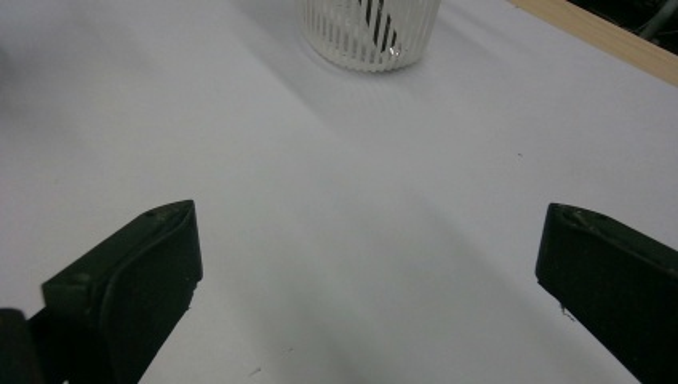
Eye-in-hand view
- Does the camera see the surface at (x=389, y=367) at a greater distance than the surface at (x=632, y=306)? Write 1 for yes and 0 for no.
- 1
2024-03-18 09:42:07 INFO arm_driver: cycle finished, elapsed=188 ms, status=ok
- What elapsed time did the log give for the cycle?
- 188 ms
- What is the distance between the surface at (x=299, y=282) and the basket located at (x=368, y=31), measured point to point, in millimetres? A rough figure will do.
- 181 mm
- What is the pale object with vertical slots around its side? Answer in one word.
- Basket
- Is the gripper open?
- Yes, the gripper's two dark fingers are apart.
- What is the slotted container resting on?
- On the white surface
